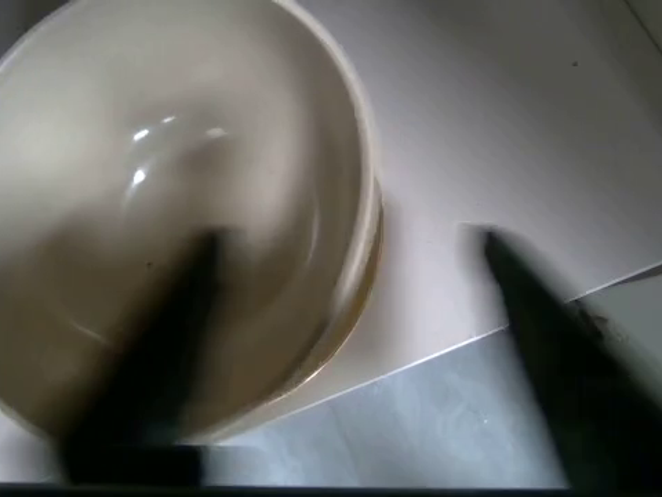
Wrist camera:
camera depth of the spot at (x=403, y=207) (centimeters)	19.9
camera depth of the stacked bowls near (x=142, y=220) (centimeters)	16.7
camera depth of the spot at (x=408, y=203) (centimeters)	19.9
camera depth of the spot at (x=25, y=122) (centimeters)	14.4
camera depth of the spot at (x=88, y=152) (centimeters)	15.7
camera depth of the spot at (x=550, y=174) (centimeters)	19.0
